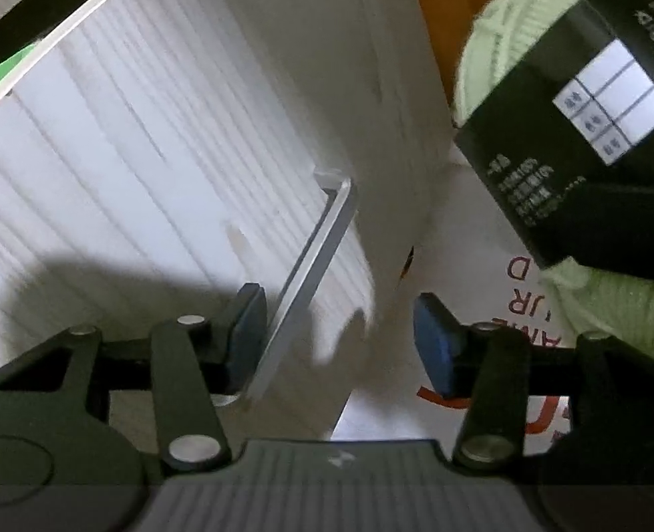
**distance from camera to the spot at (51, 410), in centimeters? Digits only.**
6.6

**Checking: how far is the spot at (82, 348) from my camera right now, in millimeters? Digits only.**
87

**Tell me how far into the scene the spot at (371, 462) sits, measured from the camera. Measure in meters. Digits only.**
0.065

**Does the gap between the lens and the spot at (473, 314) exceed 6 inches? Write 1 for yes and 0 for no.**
1

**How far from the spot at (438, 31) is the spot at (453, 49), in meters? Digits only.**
0.018

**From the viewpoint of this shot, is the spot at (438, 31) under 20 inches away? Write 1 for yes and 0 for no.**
1

